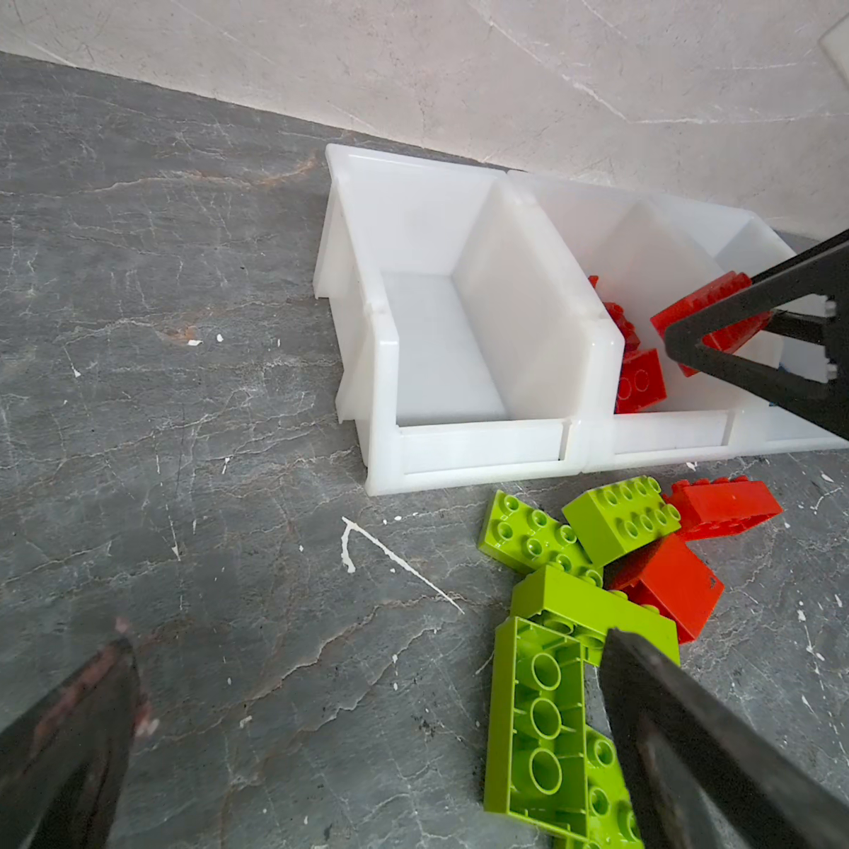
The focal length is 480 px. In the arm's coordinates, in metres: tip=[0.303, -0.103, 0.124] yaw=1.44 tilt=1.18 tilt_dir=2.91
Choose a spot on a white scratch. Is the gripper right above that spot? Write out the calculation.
White scratch: pixel (351, 526)
Spot straight below the gripper: (301, 752)
Gap right in the picture ≈ 0.015 m
Gap up in the picture ≈ 0.085 m
Picture right, in the arm's axes = (cos(yaw), sin(yaw)) = (cos(1.44), sin(1.44)) = (0.130, 0.991)
Picture up, in the arm's axes = (-sin(yaw), cos(yaw)) = (-0.991, 0.130)
Move = gap right × picture right + gap up × picture up = 0.015 × (0.130, 0.991) + 0.085 × (-0.991, 0.130) = (-0.082, 0.026) m
Target = tip + move = (0.303, -0.103) + (-0.082, 0.026) = (0.221, -0.077) m
Length of the move = √((-0.082)² + 0.026²) = 0.086 m
Lined up (within 0.02 m)? 0.086 ≥ 0.02, so no
